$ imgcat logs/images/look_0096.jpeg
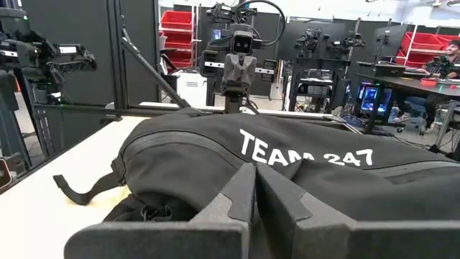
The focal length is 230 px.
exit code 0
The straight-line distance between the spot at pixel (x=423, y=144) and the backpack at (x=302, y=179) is 3.89 m.
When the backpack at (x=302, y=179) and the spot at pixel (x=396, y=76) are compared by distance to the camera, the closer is the backpack at (x=302, y=179).
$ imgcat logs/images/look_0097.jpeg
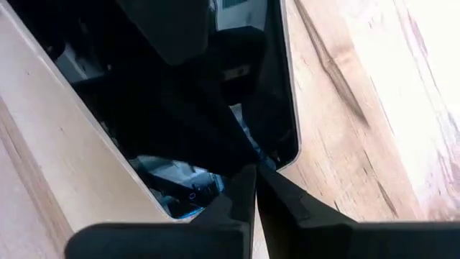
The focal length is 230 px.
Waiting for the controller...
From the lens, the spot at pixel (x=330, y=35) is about 0.13 m away.
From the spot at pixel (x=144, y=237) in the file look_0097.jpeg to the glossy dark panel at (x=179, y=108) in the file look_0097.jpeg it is 0.07 m.
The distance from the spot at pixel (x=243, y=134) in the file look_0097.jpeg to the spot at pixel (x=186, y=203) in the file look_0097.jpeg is 0.04 m.
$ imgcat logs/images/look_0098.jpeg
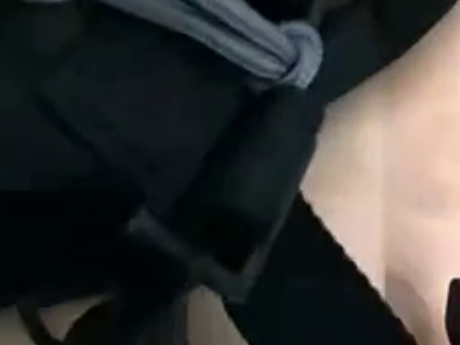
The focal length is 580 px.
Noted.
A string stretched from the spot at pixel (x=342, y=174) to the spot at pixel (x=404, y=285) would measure 0.03 m.
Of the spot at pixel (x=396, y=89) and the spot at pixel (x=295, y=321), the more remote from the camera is the spot at pixel (x=396, y=89).
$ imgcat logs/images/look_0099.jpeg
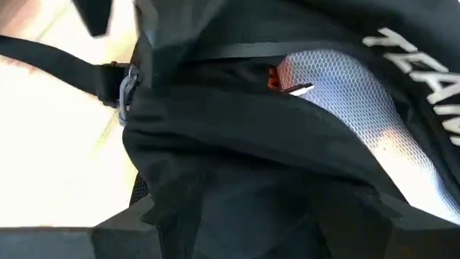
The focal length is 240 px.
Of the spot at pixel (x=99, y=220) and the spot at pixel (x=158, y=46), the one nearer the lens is the spot at pixel (x=158, y=46).
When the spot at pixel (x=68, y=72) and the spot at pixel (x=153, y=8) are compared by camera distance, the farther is the spot at pixel (x=68, y=72).
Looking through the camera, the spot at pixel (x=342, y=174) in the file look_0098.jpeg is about 0.13 m away.
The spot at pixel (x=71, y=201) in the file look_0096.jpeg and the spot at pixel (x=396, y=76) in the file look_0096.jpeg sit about 4.00 m from each other.
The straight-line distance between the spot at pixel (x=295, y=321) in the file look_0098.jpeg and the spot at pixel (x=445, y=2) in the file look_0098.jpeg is 0.08 m.
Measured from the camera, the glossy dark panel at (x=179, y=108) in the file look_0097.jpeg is 0.10 m away.
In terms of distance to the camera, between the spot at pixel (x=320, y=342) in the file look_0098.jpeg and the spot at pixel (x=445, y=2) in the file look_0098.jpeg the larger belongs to the spot at pixel (x=445, y=2) in the file look_0098.jpeg.
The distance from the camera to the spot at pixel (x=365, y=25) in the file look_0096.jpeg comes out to 4.22 m.
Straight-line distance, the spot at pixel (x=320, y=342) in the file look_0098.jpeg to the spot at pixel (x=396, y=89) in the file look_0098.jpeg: 0.06 m.
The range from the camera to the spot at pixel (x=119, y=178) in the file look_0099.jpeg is 0.21 m.
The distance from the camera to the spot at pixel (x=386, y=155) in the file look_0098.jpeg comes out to 0.13 m.
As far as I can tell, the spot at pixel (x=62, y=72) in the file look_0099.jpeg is 0.19 m from the camera.
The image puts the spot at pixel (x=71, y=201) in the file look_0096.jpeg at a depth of 0.35 m.
